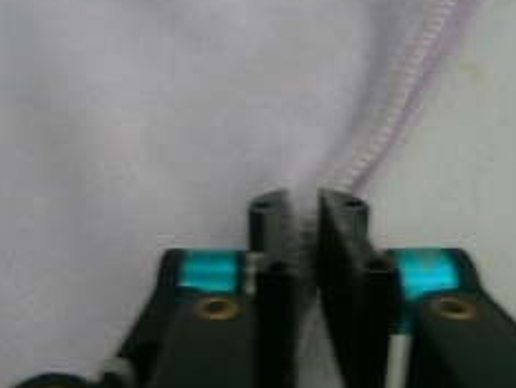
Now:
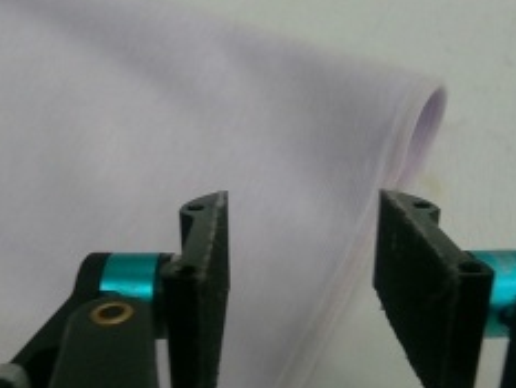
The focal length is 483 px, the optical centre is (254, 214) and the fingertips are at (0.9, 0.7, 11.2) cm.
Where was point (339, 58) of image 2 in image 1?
out of view
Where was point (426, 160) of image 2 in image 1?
[466, 43]
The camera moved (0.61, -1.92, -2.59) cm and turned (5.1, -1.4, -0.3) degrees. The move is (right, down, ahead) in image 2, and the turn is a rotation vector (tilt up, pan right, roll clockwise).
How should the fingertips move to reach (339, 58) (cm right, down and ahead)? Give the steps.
In image 1: out of view, so can't triangulate
Depth ≈ 19.8 cm
Right of the camera = (x − centre x) × depth ÷ focal length = (339 − 254) × 19.8 ÷ 483 = 3.5 cm
Down from the camera = (y − centre y) × depth ÷ focal length = (58 − 214) × 19.8 ÷ 483 = -6.4 cm
From the fingertips = (right, down, depth) − fingertips = (3.5, -6.4, 19.8) − (0.9, 0.7, 11.2) = (2.6, -7.1, 8.6) cm
Between the fingers? no
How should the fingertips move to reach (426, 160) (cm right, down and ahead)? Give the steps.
In image 1: (466, 43)
Lens distortion: small
With the camera's turn undone = (466, 43) rotated by (-5.1, 1.4, 0.3) degrees = (475, 90)
Shift in y = 90 − 160 = -70 px
Pixels from centre = 90 − 214 = -124 px
Depth = (focal length × move down − pixels from centre × move ahead) ÷ shift = (483 × (-1.92) − (-124) × (-2.59)) ÷ (-70) = (-927.36 − 321.16) ÷ (-70) = -1248.52 ÷ (-70) = 17.8 cm
Right of the camera = (x − centre x) × depth ÷ focal length = (426 − 254) × 17.8 ÷ 483 = 6.3 cm
Down from the camera = (y − centre y) × depth ÷ focal length = (160 − 214) × 17.8 ÷ 483 = -2.0 cm
From the fingertips = (right, down, depth) − fingertips = (6.3, -2.0, 17.8) − (0.9, 0.7, 11.2) = (5.4, -2.7, 6.6) cm
Between the fingers? no
